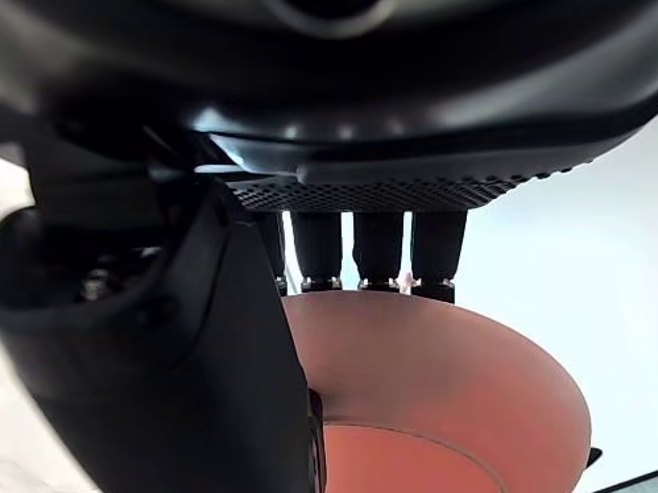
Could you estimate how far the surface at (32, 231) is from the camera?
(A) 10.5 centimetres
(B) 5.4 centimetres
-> (B)
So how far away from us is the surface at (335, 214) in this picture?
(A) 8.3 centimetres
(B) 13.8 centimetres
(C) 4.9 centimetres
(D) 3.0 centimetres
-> (B)
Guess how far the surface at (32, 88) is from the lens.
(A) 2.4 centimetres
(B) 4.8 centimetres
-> (B)
